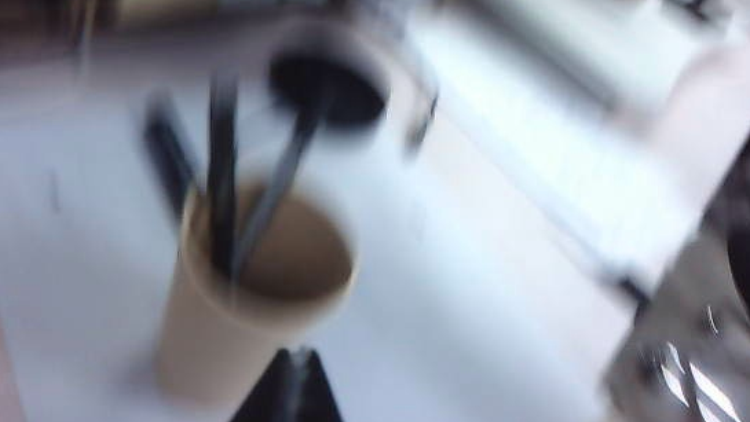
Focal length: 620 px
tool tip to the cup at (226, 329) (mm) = 153
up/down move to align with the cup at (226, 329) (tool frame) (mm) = down 104
